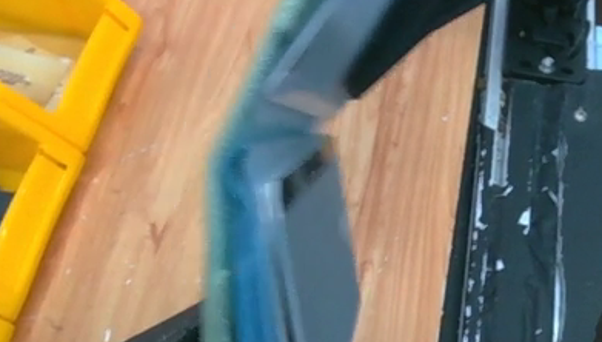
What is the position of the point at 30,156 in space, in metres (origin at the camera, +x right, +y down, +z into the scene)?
(-0.175, -0.008, 0.473)

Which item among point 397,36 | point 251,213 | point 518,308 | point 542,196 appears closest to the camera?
point 251,213

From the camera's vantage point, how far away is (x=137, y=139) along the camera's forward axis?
1.691ft

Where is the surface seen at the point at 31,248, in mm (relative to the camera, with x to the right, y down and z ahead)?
(-164, 49, 437)

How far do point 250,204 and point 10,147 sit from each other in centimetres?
39.6

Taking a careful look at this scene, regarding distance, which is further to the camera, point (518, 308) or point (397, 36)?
point (518, 308)

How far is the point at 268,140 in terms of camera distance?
0.419 ft

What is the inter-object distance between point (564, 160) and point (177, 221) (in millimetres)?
291

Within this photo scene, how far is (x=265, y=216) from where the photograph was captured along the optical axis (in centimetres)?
11.7

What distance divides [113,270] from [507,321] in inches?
10.54

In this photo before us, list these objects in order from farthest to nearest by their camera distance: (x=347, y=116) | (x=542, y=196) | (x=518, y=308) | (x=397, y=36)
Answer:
(x=347, y=116) > (x=542, y=196) > (x=518, y=308) > (x=397, y=36)

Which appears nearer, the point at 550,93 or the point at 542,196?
the point at 542,196

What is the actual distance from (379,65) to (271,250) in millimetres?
71

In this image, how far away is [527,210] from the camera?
47.5cm

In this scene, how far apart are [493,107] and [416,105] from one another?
2.45 inches

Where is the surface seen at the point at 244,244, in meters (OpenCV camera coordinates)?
(-0.009, 0.013, 0.115)

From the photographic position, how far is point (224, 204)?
115mm

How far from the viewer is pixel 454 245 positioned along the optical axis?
464 mm

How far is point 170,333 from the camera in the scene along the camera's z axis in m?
0.125

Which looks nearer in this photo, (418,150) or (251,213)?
(251,213)

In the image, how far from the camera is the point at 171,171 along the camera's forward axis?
0.500 metres

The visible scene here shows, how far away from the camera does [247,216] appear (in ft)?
0.380

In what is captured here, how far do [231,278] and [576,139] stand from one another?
45.4cm
